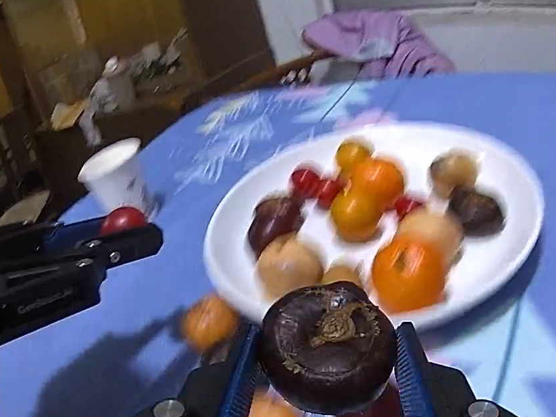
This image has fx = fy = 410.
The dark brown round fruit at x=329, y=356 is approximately 0.039m in width.
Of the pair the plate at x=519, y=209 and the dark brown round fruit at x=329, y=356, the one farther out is the plate.
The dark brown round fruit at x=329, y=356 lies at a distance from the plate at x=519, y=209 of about 0.222m.
